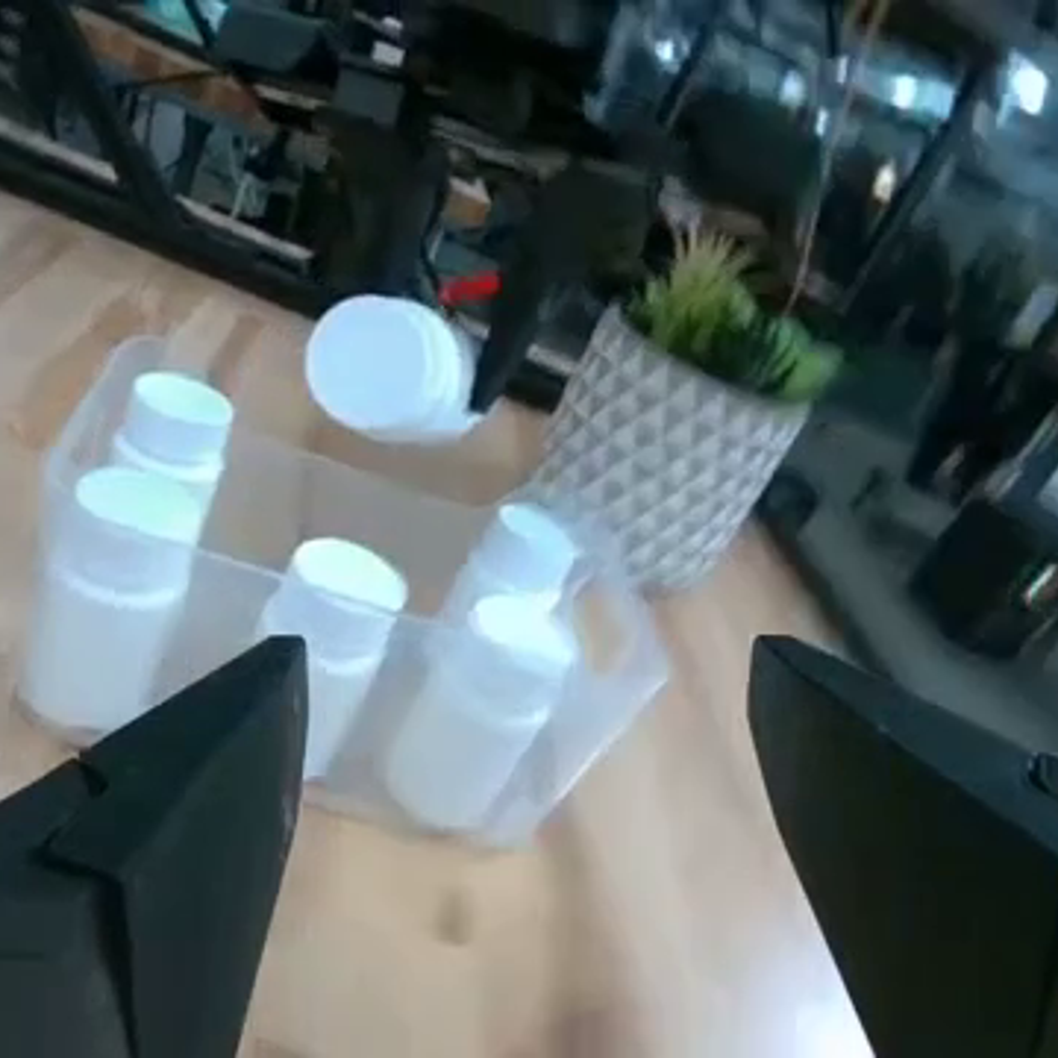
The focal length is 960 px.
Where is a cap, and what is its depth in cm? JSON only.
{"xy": [339, 598], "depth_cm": 27.0}
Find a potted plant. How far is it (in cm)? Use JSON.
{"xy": [706, 371], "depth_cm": 52.2}
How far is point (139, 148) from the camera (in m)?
0.674
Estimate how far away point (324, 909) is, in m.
0.274
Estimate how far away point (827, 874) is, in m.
0.097
